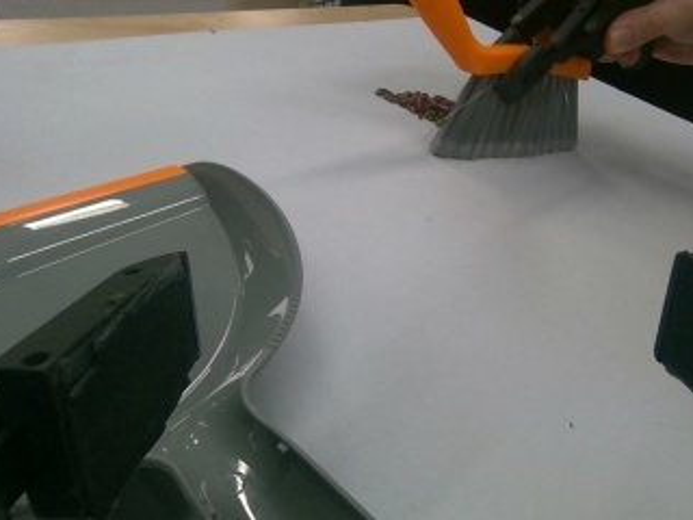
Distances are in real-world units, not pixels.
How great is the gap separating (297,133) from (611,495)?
262mm

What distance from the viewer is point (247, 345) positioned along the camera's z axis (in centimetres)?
16.7

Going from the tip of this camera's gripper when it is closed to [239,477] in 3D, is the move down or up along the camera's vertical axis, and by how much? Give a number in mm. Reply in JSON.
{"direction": "down", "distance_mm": 51}

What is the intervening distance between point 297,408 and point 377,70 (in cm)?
35.6

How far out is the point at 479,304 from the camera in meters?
0.23

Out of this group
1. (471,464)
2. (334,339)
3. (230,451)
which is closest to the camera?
(230,451)

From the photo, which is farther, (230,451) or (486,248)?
(486,248)

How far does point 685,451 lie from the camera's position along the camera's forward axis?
0.18 meters

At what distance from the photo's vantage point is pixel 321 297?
211mm

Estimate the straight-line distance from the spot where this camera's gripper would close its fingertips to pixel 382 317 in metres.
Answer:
0.10

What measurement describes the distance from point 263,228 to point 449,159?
0.577 feet

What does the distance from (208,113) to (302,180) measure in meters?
0.09

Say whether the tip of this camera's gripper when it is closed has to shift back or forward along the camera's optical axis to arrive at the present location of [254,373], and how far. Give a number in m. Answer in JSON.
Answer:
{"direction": "forward", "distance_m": 0.028}

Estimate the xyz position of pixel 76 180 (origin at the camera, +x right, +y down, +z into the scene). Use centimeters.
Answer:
(-13.2, -3.9, 23.6)

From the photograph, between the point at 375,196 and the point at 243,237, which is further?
the point at 375,196

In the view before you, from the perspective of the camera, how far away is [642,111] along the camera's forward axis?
51.5 centimetres

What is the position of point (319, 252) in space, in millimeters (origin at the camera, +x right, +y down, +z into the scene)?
(-13, -4, 233)

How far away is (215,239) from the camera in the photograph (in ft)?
0.73

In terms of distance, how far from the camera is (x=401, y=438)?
16.8 centimetres

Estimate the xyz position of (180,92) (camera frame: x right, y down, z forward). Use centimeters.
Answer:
(-11.3, -11.5, 32.8)

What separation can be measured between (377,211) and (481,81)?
13.3 centimetres

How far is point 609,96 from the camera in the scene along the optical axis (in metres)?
0.53

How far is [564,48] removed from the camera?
0.30m

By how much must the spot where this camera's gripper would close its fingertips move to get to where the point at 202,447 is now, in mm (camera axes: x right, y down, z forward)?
(-56, 44, 17)

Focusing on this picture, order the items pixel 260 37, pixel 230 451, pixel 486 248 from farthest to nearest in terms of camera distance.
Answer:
pixel 260 37 > pixel 486 248 > pixel 230 451

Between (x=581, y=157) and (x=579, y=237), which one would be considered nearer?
(x=579, y=237)

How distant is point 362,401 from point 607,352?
0.13 meters
